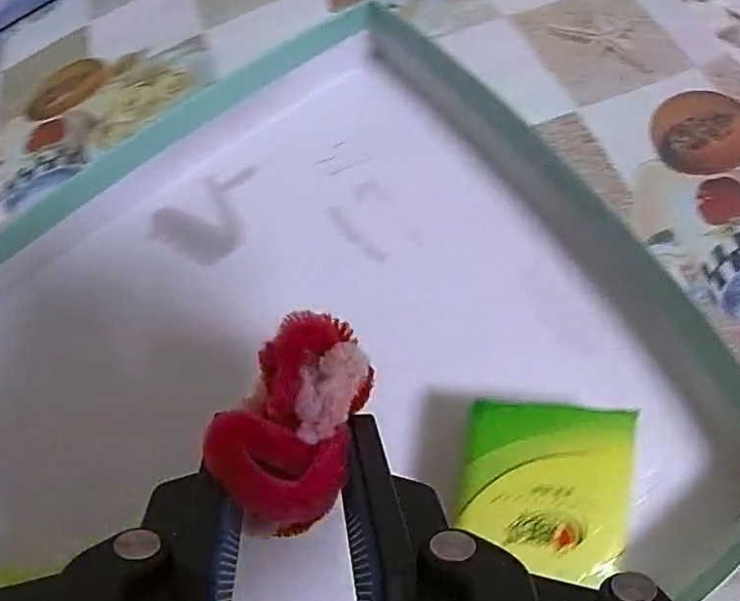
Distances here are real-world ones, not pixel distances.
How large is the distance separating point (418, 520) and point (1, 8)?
15.72 inches

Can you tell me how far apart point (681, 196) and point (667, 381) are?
0.071m

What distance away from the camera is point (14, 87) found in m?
0.287

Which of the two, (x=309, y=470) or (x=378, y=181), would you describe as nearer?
(x=309, y=470)

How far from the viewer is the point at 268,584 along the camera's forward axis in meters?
0.167

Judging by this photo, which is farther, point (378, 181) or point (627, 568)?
point (378, 181)

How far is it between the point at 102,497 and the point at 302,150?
0.489ft

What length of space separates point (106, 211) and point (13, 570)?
0.487 ft

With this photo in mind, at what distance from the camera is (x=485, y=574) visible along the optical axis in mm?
76

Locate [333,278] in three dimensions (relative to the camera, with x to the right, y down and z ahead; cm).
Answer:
(-1.2, -0.7, 20.4)

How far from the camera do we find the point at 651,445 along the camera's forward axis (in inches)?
6.50

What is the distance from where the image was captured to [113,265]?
22.1cm

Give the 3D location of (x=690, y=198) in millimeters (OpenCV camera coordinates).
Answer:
(119, -35, 196)

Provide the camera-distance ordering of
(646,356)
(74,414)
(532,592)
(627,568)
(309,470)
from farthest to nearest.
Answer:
(74,414)
(646,356)
(627,568)
(309,470)
(532,592)

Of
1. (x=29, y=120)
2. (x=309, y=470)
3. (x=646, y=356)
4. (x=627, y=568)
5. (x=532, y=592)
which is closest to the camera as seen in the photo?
(x=532, y=592)

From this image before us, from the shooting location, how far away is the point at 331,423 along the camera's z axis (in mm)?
107

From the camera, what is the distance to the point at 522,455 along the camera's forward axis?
14.8 centimetres

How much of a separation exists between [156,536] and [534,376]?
131 mm

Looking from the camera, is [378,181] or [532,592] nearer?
[532,592]

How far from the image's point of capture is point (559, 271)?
0.191m

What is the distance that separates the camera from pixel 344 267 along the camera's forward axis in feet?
0.671

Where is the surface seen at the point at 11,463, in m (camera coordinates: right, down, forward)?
(-0.134, 0.065, 0.194)

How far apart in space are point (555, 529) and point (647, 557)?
4.2 centimetres
